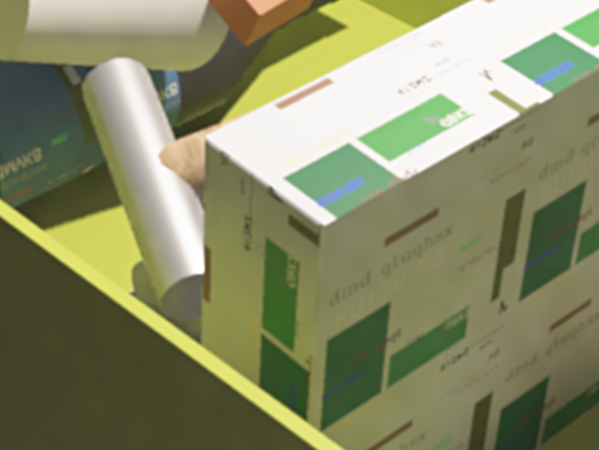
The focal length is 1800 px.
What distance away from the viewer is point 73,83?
0.870 m

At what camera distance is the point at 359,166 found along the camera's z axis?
22.48 inches

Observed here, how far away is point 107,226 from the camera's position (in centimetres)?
88.4

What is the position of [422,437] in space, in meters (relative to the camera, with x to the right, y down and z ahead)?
(0.046, 0.079, 0.670)

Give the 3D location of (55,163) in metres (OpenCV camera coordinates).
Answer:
(-0.118, -0.030, 0.871)

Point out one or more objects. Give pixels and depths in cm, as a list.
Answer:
- box [519,195]: 62.5 cm

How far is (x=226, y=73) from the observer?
0.926m

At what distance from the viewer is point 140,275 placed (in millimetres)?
761

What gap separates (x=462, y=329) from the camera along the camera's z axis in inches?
25.51

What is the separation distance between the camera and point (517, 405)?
0.714m

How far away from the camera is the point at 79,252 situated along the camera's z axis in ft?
2.845
